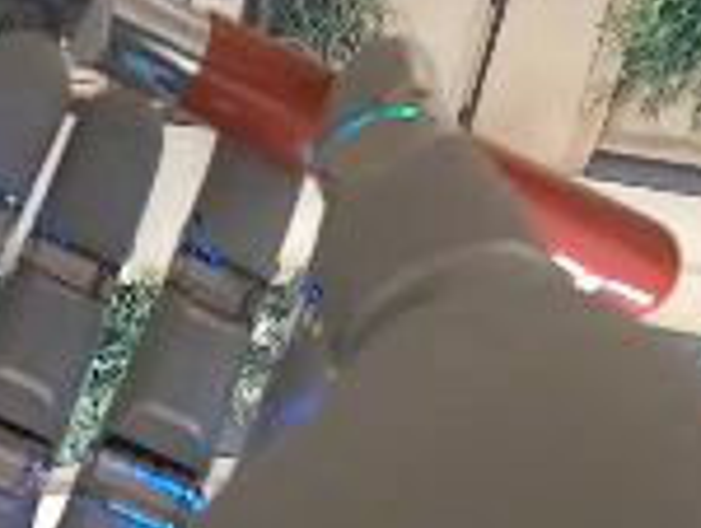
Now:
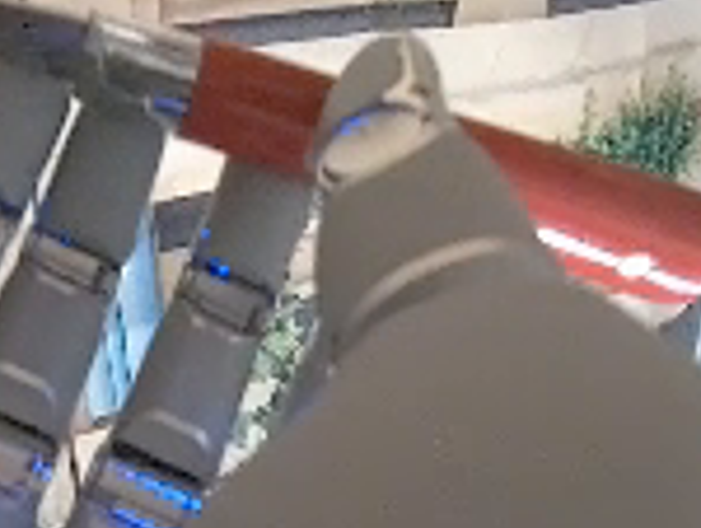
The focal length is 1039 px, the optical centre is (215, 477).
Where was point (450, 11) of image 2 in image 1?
out of view
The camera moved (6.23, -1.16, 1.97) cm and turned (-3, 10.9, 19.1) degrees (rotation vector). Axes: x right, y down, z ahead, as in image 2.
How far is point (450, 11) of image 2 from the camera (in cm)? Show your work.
In image 1: out of view, so can't triangulate
Depth by eye ~ 66.3 cm
